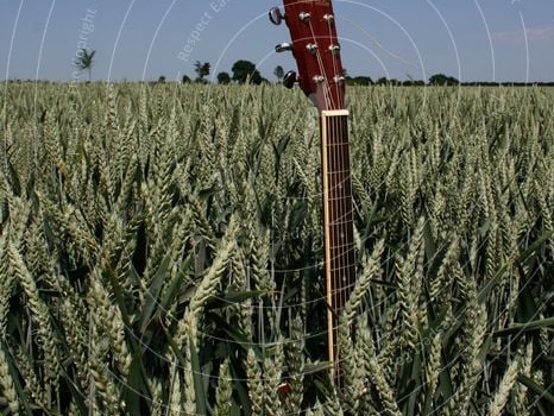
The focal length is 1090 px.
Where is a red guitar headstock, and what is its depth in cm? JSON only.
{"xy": [313, 46], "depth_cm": 159.2}
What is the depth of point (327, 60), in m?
1.625
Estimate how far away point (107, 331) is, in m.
1.122
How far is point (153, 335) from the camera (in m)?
1.462
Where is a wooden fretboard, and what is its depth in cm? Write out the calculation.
Position in the image: (335, 222)
Edges: (335, 111), (338, 382)
Apparent size = sqrt((338 - 335)^2 + (382 - 111)^2) = 271 px
Physical size ≈ 38.8 cm
Depth = focal length * physical size / apparent size = 1090 * 38.8 / 271 = 156.1 cm
